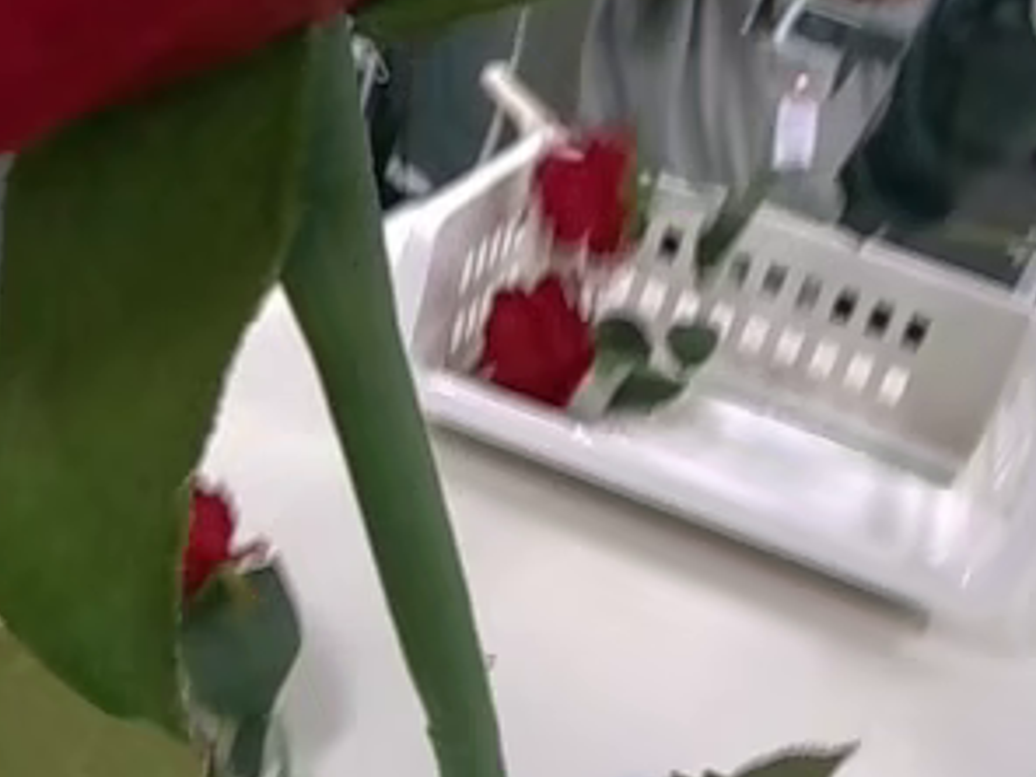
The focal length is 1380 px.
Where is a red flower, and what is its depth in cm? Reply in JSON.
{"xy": [540, 344], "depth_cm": 78.1}
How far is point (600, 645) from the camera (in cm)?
64.0
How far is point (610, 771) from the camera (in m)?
0.567
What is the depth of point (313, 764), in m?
0.528
